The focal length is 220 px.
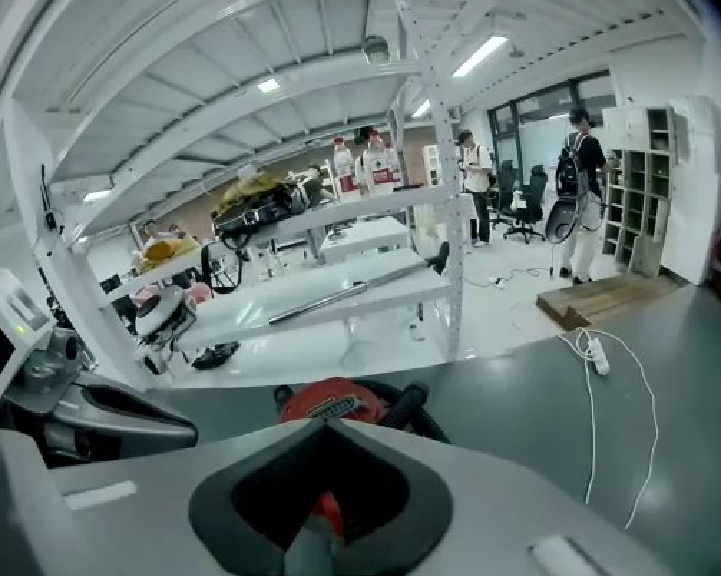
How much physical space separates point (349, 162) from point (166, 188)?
1.106 meters

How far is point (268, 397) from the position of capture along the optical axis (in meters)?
0.902

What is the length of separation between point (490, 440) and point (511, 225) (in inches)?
148.57

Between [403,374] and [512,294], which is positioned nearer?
[403,374]

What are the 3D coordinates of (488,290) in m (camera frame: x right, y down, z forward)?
(1.203, 0.002, 1.942)

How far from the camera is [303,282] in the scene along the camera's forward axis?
118.5 centimetres

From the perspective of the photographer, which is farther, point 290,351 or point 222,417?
point 290,351

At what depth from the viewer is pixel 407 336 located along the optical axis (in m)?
1.331

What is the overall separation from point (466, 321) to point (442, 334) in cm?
43.5

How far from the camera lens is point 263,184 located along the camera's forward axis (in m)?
0.660

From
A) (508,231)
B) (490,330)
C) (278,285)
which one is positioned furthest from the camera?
(508,231)

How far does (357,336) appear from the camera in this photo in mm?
1420

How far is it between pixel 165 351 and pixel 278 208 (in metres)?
0.959

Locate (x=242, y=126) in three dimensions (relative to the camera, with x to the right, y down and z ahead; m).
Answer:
(-0.440, -0.662, 0.691)

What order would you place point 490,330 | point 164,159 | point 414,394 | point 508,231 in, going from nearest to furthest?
point 414,394
point 164,159
point 490,330
point 508,231

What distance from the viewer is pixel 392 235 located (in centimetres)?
137.1

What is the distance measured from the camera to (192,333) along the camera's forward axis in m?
0.943

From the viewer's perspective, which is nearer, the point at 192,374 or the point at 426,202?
the point at 426,202

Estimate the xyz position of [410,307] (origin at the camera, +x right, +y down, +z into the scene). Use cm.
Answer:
(36.8, 13.8, 157.8)

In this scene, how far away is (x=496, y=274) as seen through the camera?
219.2 centimetres

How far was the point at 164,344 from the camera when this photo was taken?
848 millimetres

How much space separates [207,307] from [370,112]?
5.032 feet

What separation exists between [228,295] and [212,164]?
0.852 m
